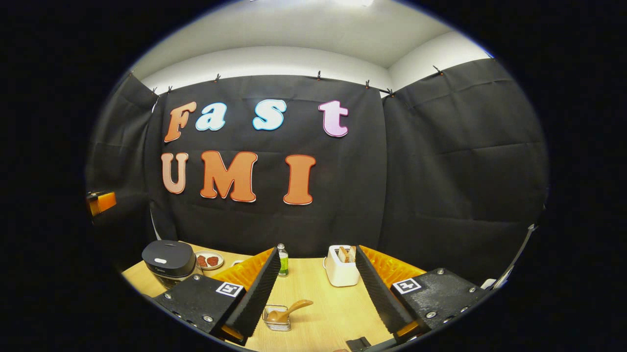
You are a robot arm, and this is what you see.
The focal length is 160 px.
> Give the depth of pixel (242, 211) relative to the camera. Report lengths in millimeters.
817
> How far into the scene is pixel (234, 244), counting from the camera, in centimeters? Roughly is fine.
80
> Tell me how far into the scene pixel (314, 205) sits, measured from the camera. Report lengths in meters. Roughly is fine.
0.89
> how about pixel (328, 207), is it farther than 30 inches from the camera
Yes.
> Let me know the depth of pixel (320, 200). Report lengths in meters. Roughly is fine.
0.90
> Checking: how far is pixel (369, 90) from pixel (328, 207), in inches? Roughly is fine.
41
